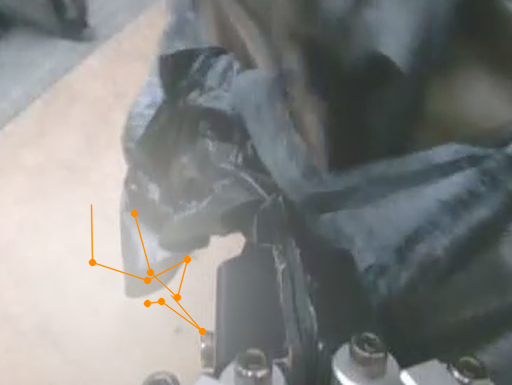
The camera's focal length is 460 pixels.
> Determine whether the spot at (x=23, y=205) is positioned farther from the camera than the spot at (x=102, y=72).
No.
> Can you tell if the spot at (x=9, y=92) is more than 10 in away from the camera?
Yes.
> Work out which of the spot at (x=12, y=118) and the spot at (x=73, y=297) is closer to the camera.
The nearer to the camera, of the spot at (x=12, y=118) and the spot at (x=73, y=297), is the spot at (x=73, y=297).
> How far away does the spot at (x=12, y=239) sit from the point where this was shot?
The depth at the spot at (x=12, y=239) is 23.6 in.
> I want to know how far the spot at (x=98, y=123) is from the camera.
The spot at (x=98, y=123) has a depth from the camera of 28.1 in.
